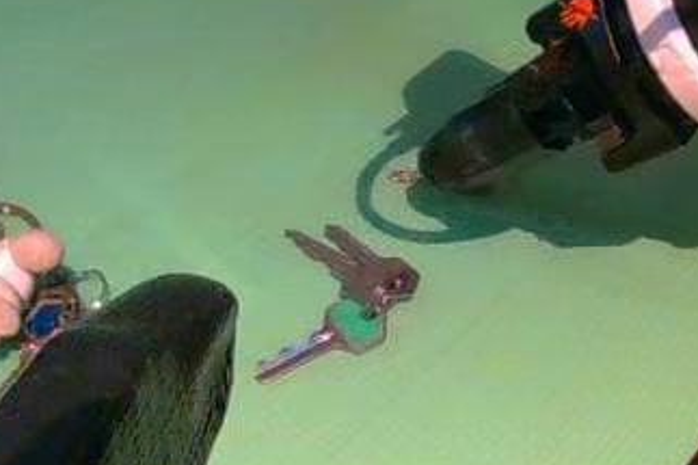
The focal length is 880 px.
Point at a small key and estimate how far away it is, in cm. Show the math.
Location: (374, 280)
Opposite edges: (288, 233), (408, 297)
Apparent size = sqrt((408 - 288)^2 + (297 - 233)^2) = 136 px
Real size: about 5.3 cm
Distance from the camera = focal length * real size / apparent size = 880 * 5.3 / 136 = 34.3 cm
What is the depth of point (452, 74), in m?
0.410
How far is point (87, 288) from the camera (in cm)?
30.5
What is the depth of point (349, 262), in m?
0.329
